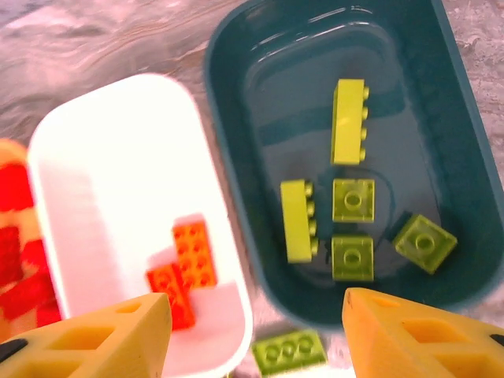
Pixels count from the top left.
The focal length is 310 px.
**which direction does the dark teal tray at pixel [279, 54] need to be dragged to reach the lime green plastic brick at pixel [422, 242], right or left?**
right

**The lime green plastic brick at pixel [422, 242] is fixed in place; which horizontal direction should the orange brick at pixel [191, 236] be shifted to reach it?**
right

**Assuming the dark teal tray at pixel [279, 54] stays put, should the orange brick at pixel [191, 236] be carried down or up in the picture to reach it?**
up

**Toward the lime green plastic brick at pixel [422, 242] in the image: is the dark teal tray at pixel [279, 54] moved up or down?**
down

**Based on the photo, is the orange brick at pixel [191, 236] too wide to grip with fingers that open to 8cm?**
nope

